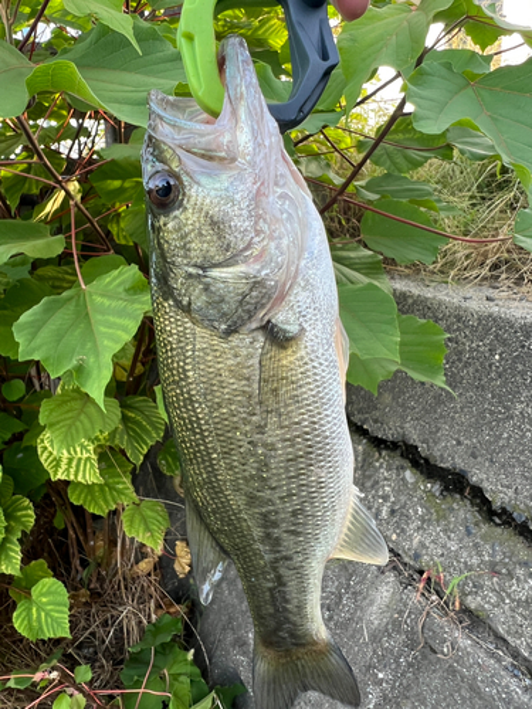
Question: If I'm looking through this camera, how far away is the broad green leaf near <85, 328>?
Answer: 0.44 meters

